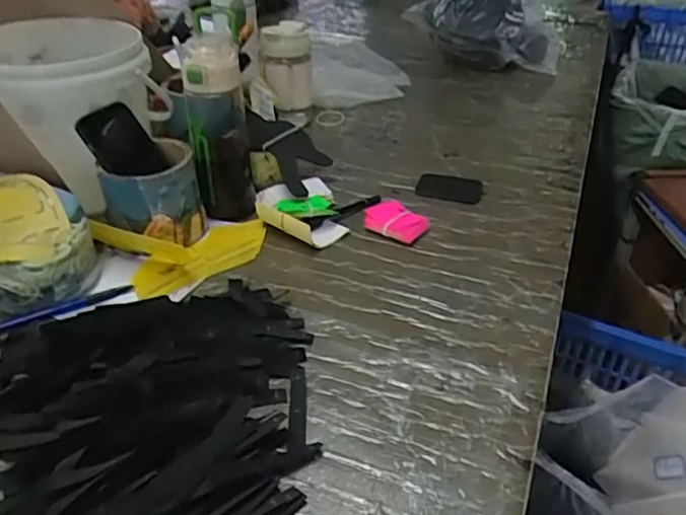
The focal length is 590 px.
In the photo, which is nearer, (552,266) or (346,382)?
(346,382)

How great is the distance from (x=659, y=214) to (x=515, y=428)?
93.6cm

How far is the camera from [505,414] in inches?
19.43

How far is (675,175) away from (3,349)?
132.3cm

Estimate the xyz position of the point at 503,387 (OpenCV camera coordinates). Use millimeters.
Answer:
(141, 114, 518)

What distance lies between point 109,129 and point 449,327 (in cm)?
54.6

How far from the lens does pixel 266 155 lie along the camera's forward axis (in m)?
0.778

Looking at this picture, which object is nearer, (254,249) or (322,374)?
(322,374)

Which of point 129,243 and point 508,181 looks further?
point 508,181

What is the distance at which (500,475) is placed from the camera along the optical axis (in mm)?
448

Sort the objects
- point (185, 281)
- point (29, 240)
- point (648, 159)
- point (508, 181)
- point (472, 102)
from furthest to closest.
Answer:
1. point (648, 159)
2. point (472, 102)
3. point (508, 181)
4. point (185, 281)
5. point (29, 240)

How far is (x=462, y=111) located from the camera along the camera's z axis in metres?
1.040

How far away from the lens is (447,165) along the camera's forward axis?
2.932 feet

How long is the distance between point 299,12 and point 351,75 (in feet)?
2.016

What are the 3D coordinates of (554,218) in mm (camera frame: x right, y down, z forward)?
(269, -50, 754)

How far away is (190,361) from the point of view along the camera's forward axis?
509 millimetres

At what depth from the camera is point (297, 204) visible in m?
0.724

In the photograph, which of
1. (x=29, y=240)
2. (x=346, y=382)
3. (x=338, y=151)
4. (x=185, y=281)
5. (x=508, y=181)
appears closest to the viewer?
(x=346, y=382)

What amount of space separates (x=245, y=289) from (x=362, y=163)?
0.361 metres

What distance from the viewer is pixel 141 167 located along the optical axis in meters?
0.857

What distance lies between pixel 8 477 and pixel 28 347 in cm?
14.3

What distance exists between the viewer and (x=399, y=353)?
556 mm

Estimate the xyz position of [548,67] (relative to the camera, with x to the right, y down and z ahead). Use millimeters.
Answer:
(438, -406, 1263)
